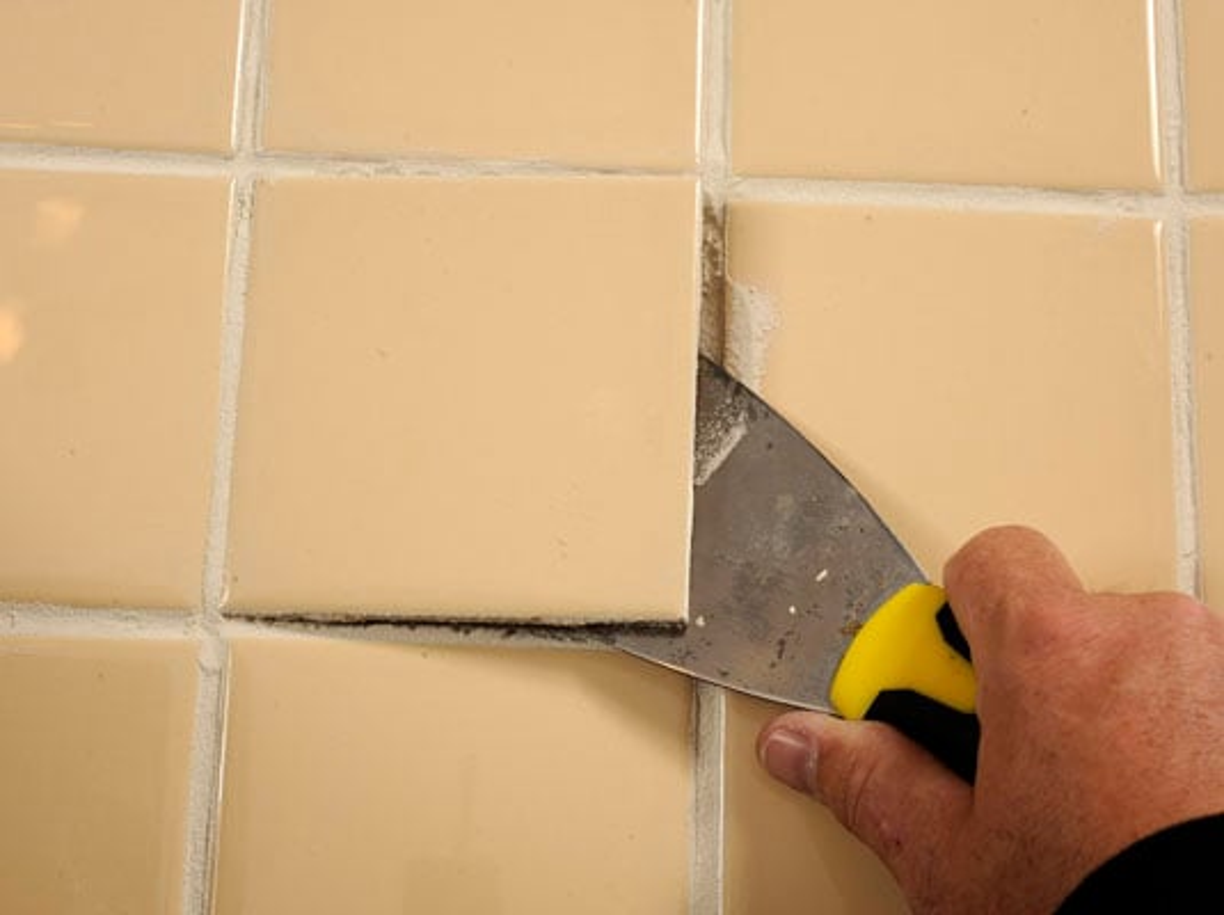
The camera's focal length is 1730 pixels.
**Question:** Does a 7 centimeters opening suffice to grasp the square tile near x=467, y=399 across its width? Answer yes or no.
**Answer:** No

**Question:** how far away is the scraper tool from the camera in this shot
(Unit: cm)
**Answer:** ~39.9 centimeters

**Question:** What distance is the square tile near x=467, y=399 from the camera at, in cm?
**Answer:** ~39.9 centimeters

